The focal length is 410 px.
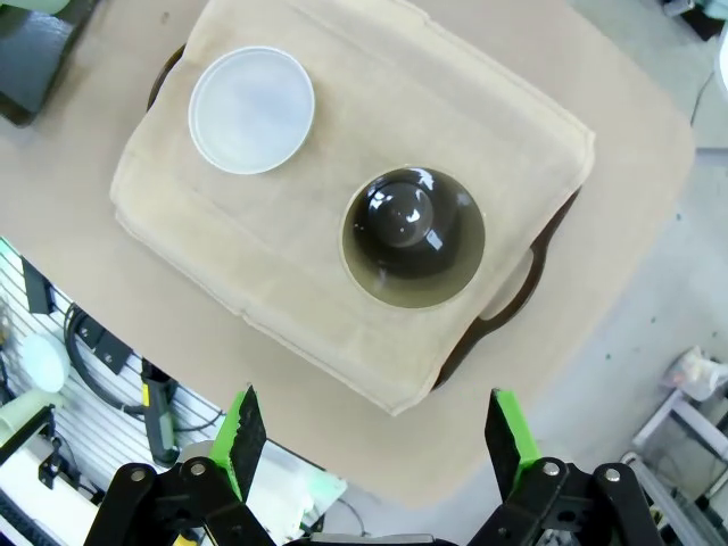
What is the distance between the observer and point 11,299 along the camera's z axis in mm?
591

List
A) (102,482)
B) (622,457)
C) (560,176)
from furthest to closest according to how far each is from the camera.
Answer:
(622,457), (102,482), (560,176)

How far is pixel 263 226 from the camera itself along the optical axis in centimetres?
39.0

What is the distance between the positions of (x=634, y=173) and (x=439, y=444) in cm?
38.0

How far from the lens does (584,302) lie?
1.342 ft

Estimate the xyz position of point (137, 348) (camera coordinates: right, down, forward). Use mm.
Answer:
(-282, 80, 443)

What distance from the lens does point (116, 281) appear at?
0.422 metres

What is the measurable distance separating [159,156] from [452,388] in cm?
39.5

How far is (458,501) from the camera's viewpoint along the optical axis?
60.76 inches

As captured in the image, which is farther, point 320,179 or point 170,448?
point 170,448

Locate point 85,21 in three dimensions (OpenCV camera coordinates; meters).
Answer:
(-0.338, -0.312, 0.335)

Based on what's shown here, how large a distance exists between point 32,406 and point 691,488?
2.659m

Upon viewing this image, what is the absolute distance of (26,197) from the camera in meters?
0.396

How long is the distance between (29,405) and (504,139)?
0.844 m

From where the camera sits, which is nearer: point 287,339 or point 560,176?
point 560,176

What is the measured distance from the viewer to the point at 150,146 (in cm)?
35.9

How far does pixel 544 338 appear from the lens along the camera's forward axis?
16.59 inches
